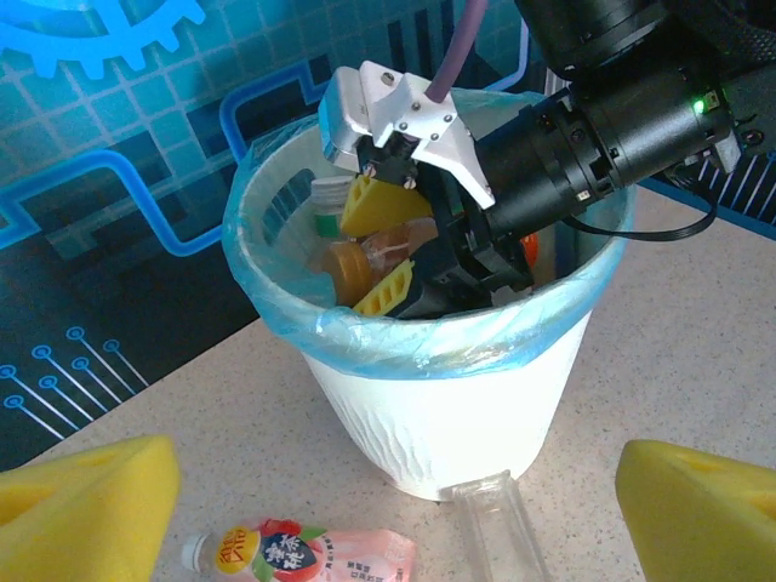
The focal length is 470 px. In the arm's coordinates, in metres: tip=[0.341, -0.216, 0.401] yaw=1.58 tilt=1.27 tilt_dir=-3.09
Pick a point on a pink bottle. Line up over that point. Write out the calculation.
Pink bottle: pixel (309, 552)
Where the gripper would land: below the picture
Offset right in the picture ~ -0.110 m
Offset up in the picture ~ 0.081 m
Picture right, in the arm's axes = (cos(yaw), sin(yaw)) = (cos(1.58), sin(1.58)) = (-0.009, 1.000)
Picture up, in the arm's axes = (-sin(yaw), cos(yaw)) = (-1.000, -0.009)
Move = offset right * picture right + offset up * picture up = -0.110 * (-0.009, 1.000) + 0.081 * (-1.000, -0.009) = (-0.080, -0.111) m
Target = tip + move = (0.341, -0.216) + (-0.080, -0.111) = (0.261, -0.327) m
Distance to move = sqrt((-0.080)**2 + (-0.111)**2) = 0.137 m
Lined up before moving (within 0.02 m)? 0.137 >= 0.02, so no
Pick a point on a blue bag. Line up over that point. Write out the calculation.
Blue bag: pixel (400, 341)
Where the gripper would land: below the picture
Offset right in the picture ~ -0.009 m
Offset up in the picture ~ 0.108 m
Picture right, in the arm's axes = (cos(yaw), sin(yaw)) = (cos(1.58), sin(1.58)) = (-0.009, 1.000)
Picture up, in the arm's axes = (-sin(yaw), cos(yaw)) = (-1.000, -0.009)
Move = offset right * picture right + offset up * picture up = -0.009 * (-0.009, 1.000) + 0.108 * (-1.000, -0.009) = (-0.108, -0.010) m
Target = tip + move = (0.341, -0.216) + (-0.108, -0.010) = (0.233, -0.226) m
Distance to move = sqrt((-0.108)**2 + (-0.010)**2) = 0.108 m
Lined up before moving (within 0.02 m)? 0.108 >= 0.02, so no
